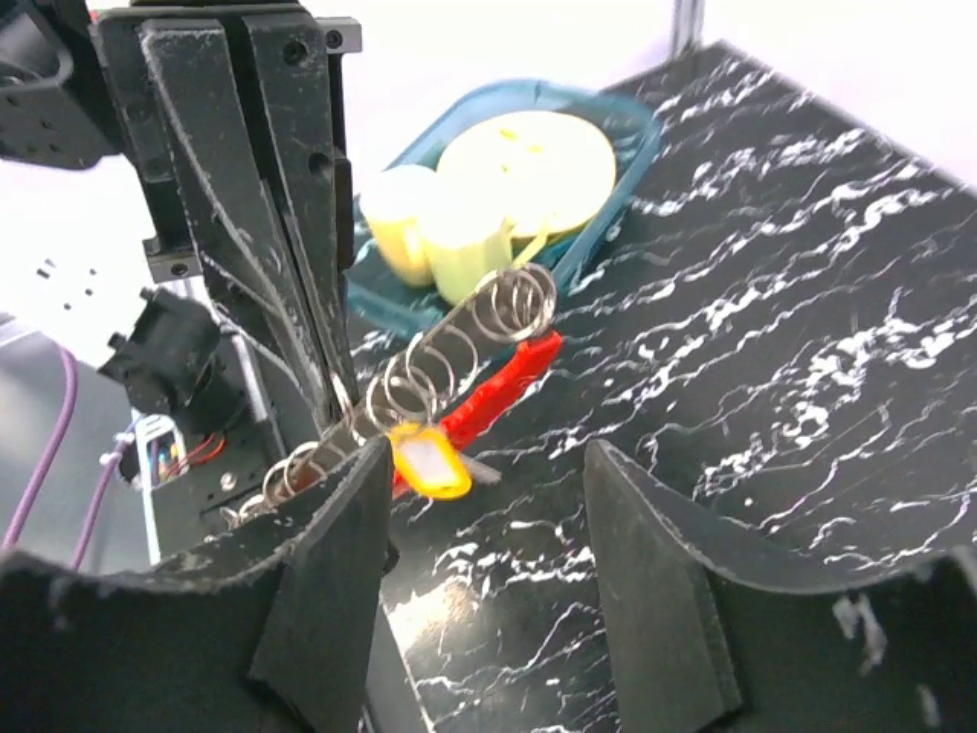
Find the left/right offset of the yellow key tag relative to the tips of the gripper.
left: 2.1cm
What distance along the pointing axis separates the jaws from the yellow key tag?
2.9cm
